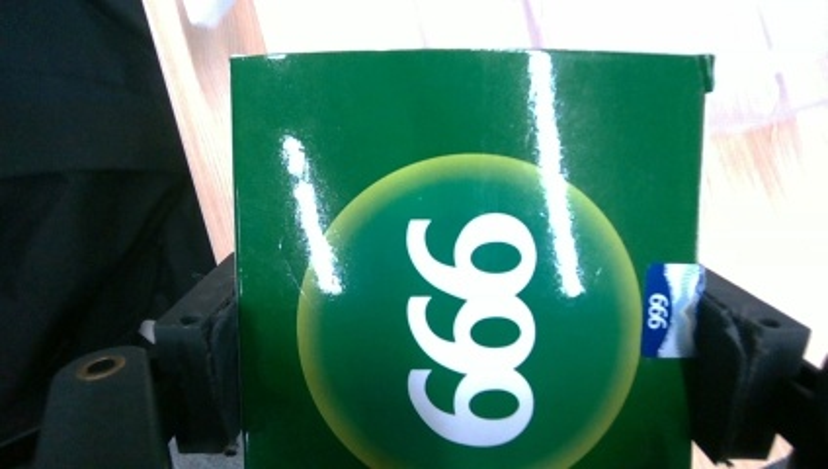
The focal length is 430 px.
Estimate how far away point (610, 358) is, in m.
0.071
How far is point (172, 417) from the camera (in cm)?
6.8
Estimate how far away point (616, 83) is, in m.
0.067
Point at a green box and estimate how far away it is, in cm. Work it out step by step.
Pixel: (467, 180)
Edge pixels: (237, 258), (694, 258)
Span in pixels = 694 − 237 = 457 px
True span ≈ 7.7 cm
Depth = focal length × true span ÷ span in pixels = 430 × 7.7 ÷ 457 = 7.2 cm
